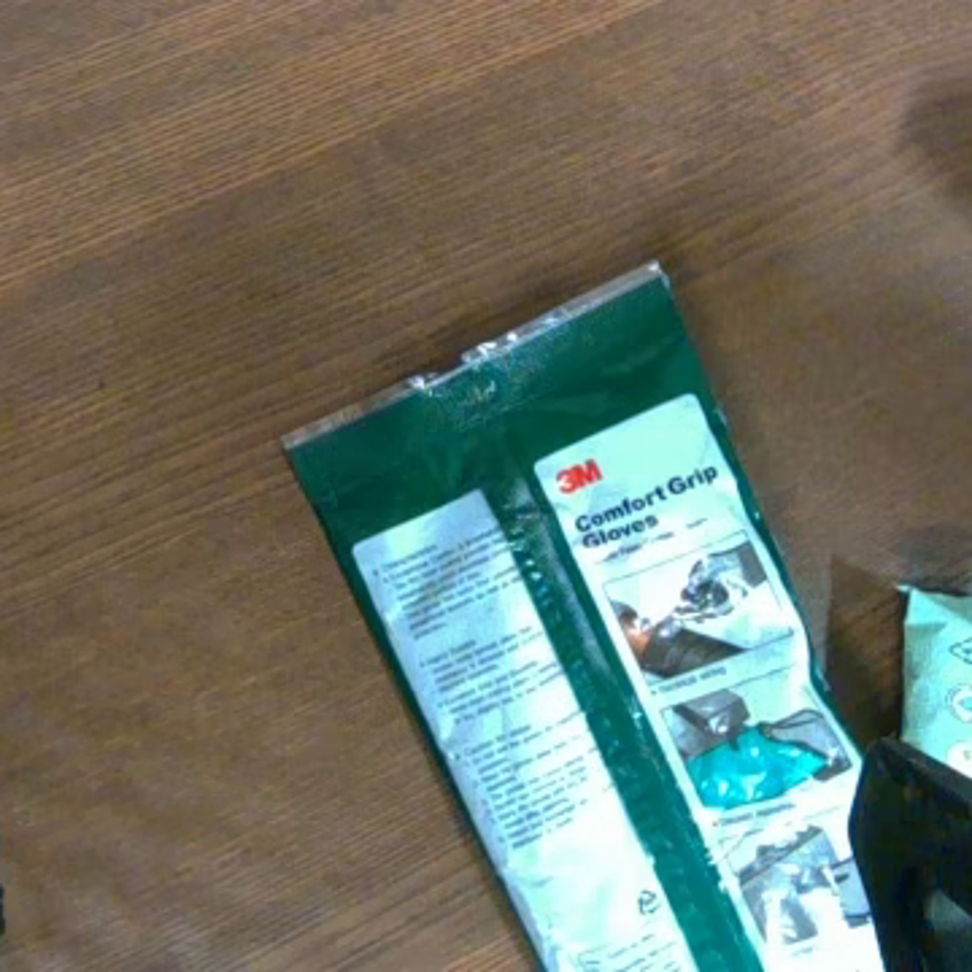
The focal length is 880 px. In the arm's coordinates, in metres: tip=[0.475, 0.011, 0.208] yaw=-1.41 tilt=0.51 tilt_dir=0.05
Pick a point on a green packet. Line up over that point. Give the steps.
Green packet: pixel (527, 495)
Spot straight below the gripper: (387, 616)
Gap right in the image ≈ 0.047 m
Gap up in the image ≈ 0.042 m
Image right, in the arm's axes = (cos(yaw), sin(yaw)) = (cos(-1.41), sin(-1.41)) = (0.160, -0.987)
Image up, in the arm's axes = (-sin(yaw), cos(yaw)) = (0.987, 0.160)
Move = gap right · image right + gap up · image up = 0.047 · (0.160, -0.987) + 0.042 · (0.987, 0.160) = (0.049, -0.040) m
Target = tip + move = (0.475, 0.011) + (0.049, -0.040) = (0.524, -0.029) m
Length of the move = √(0.049² + (-0.040)²) = 0.063 m
Lined up already (within 0.02 m)? 0.063 ≥ 0.02, so no
